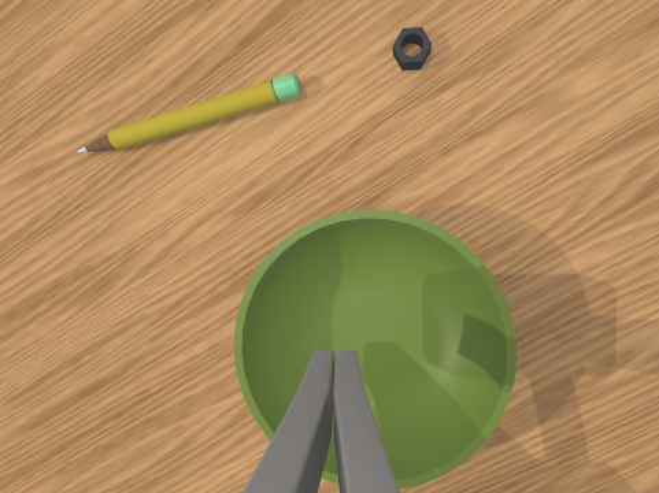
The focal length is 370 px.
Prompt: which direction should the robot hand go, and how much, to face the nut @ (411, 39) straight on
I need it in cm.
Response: 2.8 cm right, then 10.5 cm up.

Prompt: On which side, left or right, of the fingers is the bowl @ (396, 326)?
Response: Right.

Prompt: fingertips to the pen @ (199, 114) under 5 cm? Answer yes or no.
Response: No.

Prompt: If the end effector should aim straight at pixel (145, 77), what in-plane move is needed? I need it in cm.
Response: 8.7 cm left, then 9.4 cm up.

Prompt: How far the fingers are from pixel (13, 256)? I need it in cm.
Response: 17.3 cm.

